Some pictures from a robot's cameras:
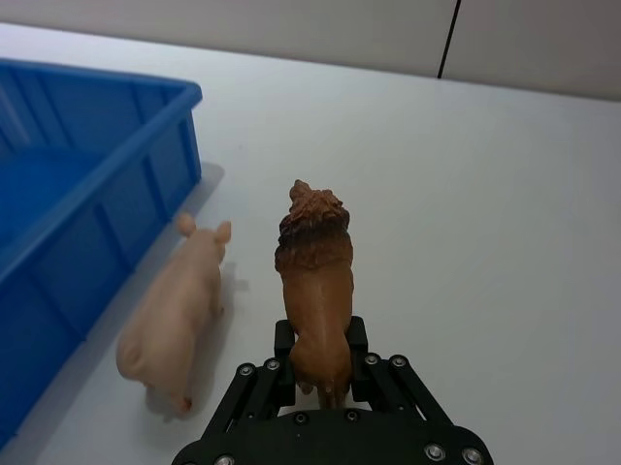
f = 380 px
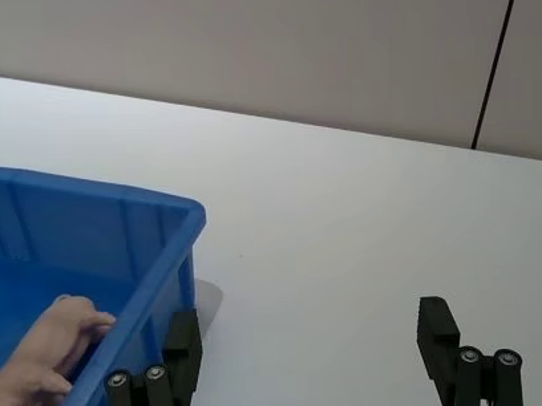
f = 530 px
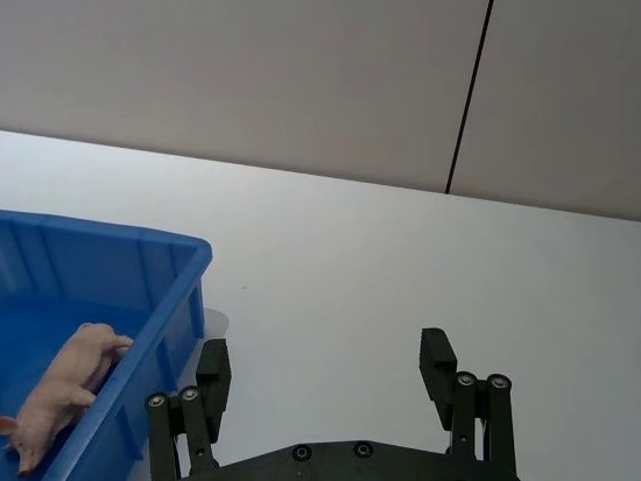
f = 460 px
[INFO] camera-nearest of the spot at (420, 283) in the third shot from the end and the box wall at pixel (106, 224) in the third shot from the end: box wall at pixel (106, 224) in the third shot from the end
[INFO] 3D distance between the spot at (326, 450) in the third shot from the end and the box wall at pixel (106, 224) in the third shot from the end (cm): 16.1
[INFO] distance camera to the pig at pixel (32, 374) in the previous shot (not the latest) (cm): 26.5
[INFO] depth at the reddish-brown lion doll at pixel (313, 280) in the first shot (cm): 15.3
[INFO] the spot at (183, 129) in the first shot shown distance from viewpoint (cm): 26.0
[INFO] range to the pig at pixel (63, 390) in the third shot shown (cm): 25.8
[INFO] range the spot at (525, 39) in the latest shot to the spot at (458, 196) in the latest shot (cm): 17.9
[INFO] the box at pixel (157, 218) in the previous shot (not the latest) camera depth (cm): 31.3
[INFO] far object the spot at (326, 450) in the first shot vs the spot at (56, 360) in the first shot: spot at (56, 360) in the first shot
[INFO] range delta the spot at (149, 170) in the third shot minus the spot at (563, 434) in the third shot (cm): 24.1
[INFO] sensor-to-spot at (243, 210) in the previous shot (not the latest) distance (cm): 42.7
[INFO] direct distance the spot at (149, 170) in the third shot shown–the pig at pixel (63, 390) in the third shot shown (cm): 32.7
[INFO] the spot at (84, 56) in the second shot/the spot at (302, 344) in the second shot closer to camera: spot at (302, 344) in the second shot
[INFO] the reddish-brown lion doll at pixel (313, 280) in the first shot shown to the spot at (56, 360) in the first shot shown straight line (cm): 13.5
